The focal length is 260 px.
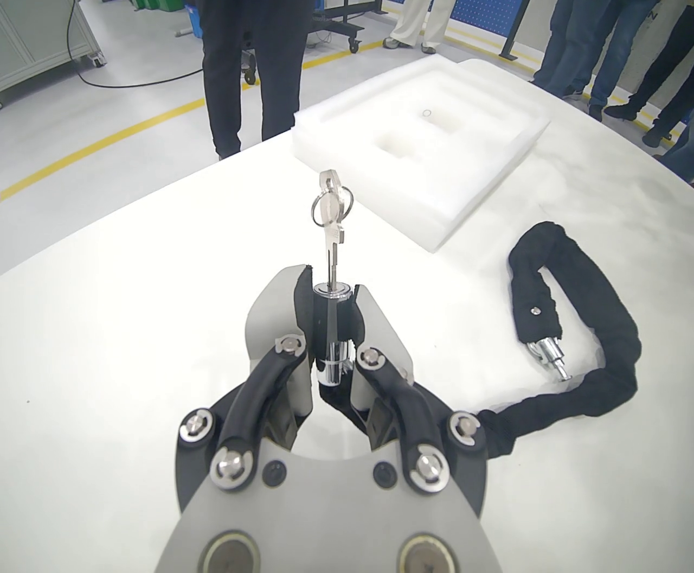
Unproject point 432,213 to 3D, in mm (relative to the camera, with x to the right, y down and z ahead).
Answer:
(88, -68, 226)

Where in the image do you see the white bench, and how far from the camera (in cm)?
[136, 304], 20.8 cm

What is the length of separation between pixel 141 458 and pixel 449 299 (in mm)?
258

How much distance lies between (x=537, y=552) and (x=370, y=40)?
3.21m

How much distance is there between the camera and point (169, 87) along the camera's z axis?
1.70 meters

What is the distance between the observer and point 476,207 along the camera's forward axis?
0.29 meters

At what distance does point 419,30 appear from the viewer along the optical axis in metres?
2.04

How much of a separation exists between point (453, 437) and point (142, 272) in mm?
259

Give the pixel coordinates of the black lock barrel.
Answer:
(329, 326)

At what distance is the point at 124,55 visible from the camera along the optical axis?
6.572ft

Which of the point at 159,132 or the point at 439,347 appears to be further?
the point at 159,132

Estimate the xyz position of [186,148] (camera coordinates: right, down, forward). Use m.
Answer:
(-0.772, -0.757, 1.338)

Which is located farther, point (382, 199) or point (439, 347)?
point (382, 199)

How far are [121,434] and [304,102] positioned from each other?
1931 mm

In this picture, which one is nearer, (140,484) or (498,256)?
(140,484)

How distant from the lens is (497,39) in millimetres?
2258

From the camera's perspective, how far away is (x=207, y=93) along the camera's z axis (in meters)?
0.90

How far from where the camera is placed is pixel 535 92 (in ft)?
1.49

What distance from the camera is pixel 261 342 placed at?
0.09 meters
